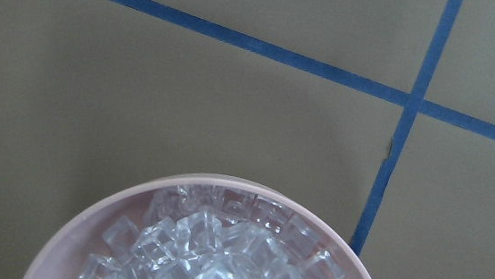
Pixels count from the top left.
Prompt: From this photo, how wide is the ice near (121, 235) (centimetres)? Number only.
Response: 2.2

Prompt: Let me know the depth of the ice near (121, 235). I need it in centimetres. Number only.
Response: 26.4

